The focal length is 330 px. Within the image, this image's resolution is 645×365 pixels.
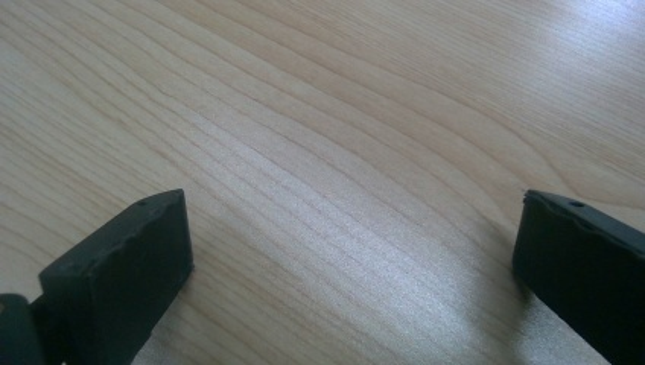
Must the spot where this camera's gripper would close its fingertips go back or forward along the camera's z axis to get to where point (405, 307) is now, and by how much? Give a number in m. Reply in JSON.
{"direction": "back", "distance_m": 0.020}

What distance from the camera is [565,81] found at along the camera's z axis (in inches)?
5.02

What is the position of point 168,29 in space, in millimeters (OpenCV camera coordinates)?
(-66, -65, 140)

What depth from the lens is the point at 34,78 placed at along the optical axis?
0.129m

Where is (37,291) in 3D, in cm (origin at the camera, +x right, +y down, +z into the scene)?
(-8.1, 3.1, 9.4)

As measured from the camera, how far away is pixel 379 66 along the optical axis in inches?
5.16

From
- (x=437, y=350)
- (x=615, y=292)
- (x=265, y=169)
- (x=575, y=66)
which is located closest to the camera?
(x=615, y=292)

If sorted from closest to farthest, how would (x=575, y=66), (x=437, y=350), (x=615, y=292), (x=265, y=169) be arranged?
(x=615, y=292) < (x=437, y=350) < (x=265, y=169) < (x=575, y=66)

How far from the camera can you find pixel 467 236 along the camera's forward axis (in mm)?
101

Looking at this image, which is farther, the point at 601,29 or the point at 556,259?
the point at 601,29

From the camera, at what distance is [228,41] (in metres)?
0.137

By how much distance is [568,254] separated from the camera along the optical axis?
7.0cm

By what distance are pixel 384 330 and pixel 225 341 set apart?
4.3 cm

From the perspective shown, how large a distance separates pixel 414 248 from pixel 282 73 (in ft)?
0.268

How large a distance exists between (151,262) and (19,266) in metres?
0.063

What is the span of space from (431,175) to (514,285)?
0.132 ft

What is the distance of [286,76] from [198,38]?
0.143 ft

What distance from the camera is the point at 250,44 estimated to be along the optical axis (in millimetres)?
136

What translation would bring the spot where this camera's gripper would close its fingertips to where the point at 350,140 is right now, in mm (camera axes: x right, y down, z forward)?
(1, -21, 3)

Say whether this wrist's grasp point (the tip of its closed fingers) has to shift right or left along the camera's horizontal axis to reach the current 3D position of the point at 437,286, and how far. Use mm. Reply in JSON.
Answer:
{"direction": "right", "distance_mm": 24}

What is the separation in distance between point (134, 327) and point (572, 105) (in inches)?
6.04

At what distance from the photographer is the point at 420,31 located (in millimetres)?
140

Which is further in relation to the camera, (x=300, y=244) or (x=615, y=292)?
(x=300, y=244)

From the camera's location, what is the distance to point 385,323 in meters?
0.091

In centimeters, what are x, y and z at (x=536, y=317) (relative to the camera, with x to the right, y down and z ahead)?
(6.0, 3.8, 9.1)

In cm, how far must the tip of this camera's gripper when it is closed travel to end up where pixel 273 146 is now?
3.2
